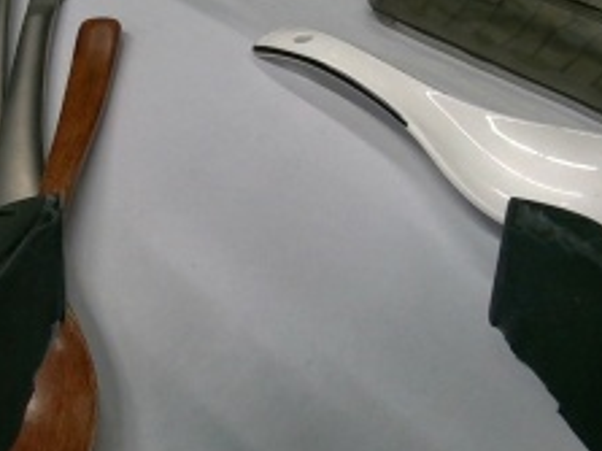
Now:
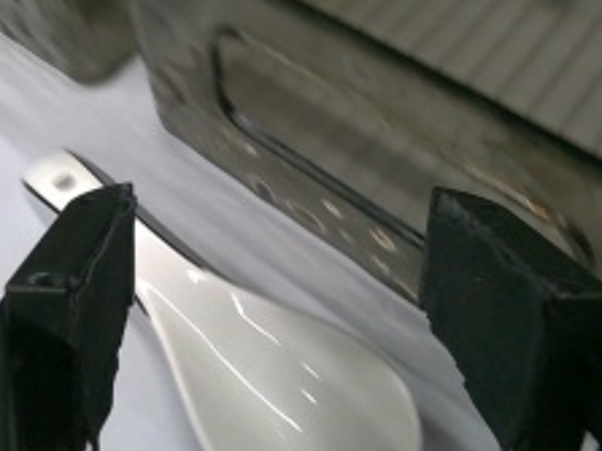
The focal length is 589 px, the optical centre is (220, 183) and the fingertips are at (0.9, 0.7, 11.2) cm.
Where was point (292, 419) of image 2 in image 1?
[559, 189]
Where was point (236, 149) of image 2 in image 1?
[465, 5]
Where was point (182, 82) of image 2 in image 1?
out of view
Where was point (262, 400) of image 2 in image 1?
[529, 186]
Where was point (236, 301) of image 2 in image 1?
[490, 120]
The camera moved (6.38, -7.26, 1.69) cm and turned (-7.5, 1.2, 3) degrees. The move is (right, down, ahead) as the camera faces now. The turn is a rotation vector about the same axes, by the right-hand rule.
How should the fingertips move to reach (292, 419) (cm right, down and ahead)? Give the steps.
In image 1: (559, 189)
Lens distortion: small
Without the rotation = (559, 189) rotated by (7.5, -1.2, -3) degrees = (544, 95)
Disparity in y = 95 - 419 = -324 px
Pixels from centre = 95 - 183 = -88 px
Depth = (focal length × move down - pixels from centre × move ahead) / disparity = (589 × (-7.26) - (-88) × 1.69) / (-324) = (-4276.14 - (-148.72)) / (-324) = -4127.42 / (-324) = 12.7 cm
Right of the camera = (x - centre x) × depth / focal length = (292 - 220) × 12.7 / 589 = 1.6 cm
Down from the camera = (y - centre y) × depth / focal length = (419 - 183) × 12.7 / 589 = 5.1 cm
From the fingertips = (right, down, depth) - fingertips = (1.6, 5.1, 12.7) - (0.9, 0.7, 11.2) = (0.7, 4.4, 1.5) cm
If I closed now, would that point be between the fingertips? no
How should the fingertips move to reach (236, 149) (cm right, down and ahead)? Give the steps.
In image 1: (465, 5)
Lens distortion: small
Without the rotation = (465, 5) rotated by (7.5, -1.2, -3) degrees = (451, -94)
Disparity in y = -94 - 149 = -243 px
Pixels from centre = -94 - 183 = -277 px
Depth = (focal length × move down - pixels from centre × move ahead) / disparity = (589 × (-7.26) - (-277) × 1.69) / (-243) = (-4276.14 - (-468.13)) / (-243) = -3808.01 / (-243) = 15.7 cm
Right of the camera = (x - centre x) × depth / focal length = (236 - 220) × 15.7 / 589 = 0.4 cm
Down from the camera = (y - centre y) × depth / focal length = (149 - 183) × 15.7 / 589 = -0.9 cm
From the fingertips = (right, down, depth) - fingertips = (0.4, -0.9, 15.7) - (0.9, 0.7, 11.2) = (-0.5, -1.6, 4.5) cm
If I closed now, would that point be between the fingertips? no
